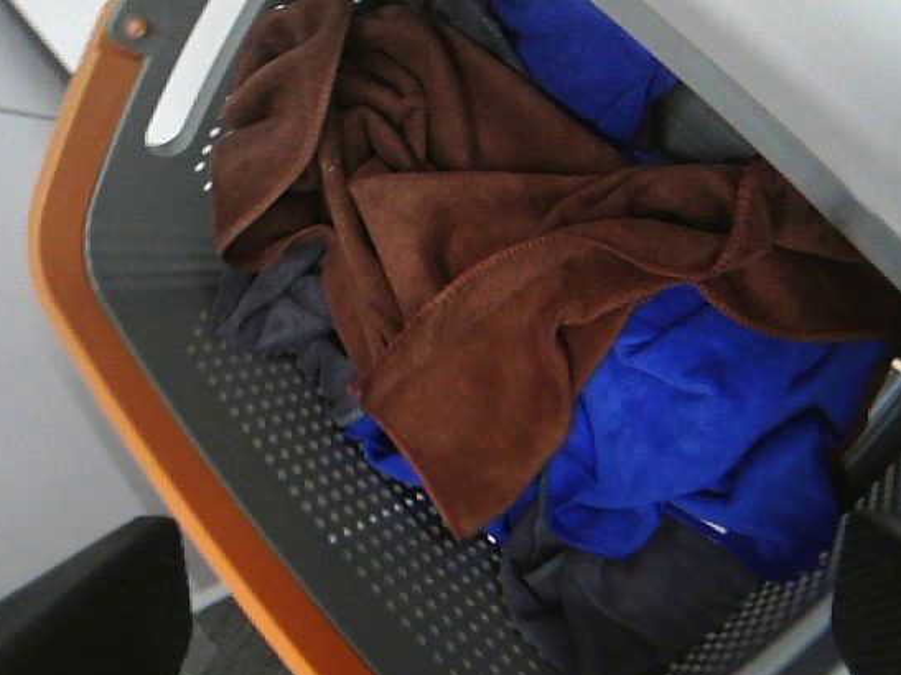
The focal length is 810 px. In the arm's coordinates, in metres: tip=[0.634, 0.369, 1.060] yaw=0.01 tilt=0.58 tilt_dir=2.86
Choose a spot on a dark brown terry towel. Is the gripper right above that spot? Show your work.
Dark brown terry towel: pixel (483, 280)
Going straight down, the gripper lands at: (830, 339)
Error right in the image: about -0.117 m
Error up in the image: about 0.021 m
Image right, in the arm's axes = (cos(yaw), sin(yaw)) = (cos(0.01), sin(0.01)) = (1.000, 0.010)
Image up, in the arm's axes = (-sin(yaw), cos(yaw)) = (-0.010, 1.000)
Move = error right * image right + error up * image up = -0.117 * (1.000, 0.010) + 0.021 * (-0.010, 1.000) = (-0.117, 0.020) m
New position = tip + move = (0.634, 0.369) + (-0.117, 0.020) = (0.517, 0.389) m
Length of the move = sqrt((-0.117)^2 + 0.020^2) = 0.119 m
Lined up (within 0.02 m)? 0.119 >= 0.02, so no
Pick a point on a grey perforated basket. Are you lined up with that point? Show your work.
Grey perforated basket: pixel (285, 478)
Going straight down, the gripper lands at: (830, 339)
Error right in the image: about -0.226 m
Error up in the image: about -0.083 m
Image right, in the arm's axes = (cos(yaw), sin(yaw)) = (cos(0.01), sin(0.01)) = (1.000, 0.010)
Image up, in the arm's axes = (-sin(yaw), cos(yaw)) = (-0.010, 1.000)
Move = error right * image right + error up * image up = -0.226 * (1.000, 0.010) + (-0.083) * (-0.010, 1.000) = (-0.225, -0.085) m
New position = tip + move = (0.634, 0.369) + (-0.225, -0.085) = (0.409, 0.284) m
Length of the move = sqrt((-0.225)^2 + (-0.085)^2) = 0.241 m
Lined up (within 0.02 m)? 0.241 >= 0.02, so no
